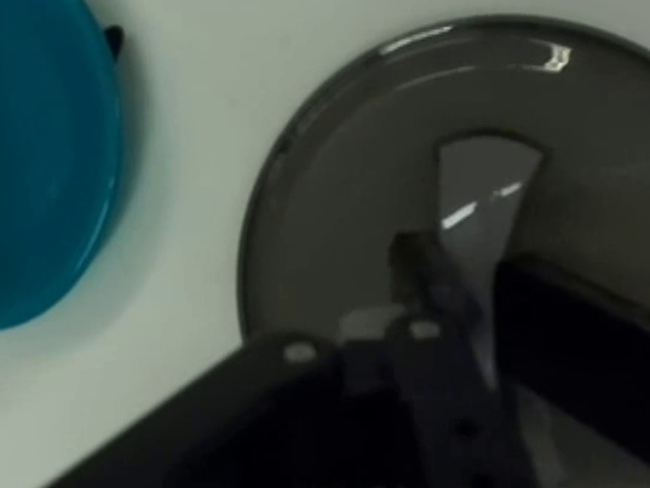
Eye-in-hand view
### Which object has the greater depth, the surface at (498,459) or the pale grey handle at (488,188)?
pale grey handle at (488,188)

